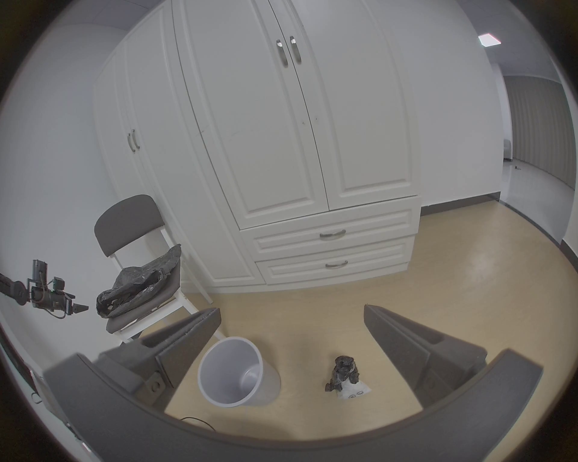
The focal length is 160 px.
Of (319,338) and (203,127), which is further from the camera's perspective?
(319,338)

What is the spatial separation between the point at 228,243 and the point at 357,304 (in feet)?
2.29

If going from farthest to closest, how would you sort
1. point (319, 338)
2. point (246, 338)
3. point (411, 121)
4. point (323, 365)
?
1. point (246, 338)
2. point (319, 338)
3. point (323, 365)
4. point (411, 121)

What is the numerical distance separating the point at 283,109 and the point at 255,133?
128mm

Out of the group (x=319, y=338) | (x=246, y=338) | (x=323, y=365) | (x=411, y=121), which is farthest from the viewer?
(x=246, y=338)

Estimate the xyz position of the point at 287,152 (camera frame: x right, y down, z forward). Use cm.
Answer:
(-0.6, -27.7, 51.3)

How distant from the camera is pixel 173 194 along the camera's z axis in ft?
2.07

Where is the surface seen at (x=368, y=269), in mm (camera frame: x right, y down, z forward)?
(410, 195, 741)

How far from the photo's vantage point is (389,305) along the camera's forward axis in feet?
2.02

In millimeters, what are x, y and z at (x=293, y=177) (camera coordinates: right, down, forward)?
(15, -199, 558)

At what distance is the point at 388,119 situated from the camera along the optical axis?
40.9 cm

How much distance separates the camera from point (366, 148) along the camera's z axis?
473 millimetres

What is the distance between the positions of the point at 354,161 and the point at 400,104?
276mm

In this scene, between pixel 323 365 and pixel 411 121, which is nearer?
pixel 411 121

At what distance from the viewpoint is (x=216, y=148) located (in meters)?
0.52

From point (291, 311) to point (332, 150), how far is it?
0.75 meters

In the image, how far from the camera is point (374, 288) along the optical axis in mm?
726

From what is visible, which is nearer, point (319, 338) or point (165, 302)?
point (165, 302)

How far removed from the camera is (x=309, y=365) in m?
0.50

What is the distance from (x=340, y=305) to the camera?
2.316ft

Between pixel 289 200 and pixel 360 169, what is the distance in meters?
0.29

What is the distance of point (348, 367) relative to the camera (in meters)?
0.35

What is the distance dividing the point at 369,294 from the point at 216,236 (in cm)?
82.0
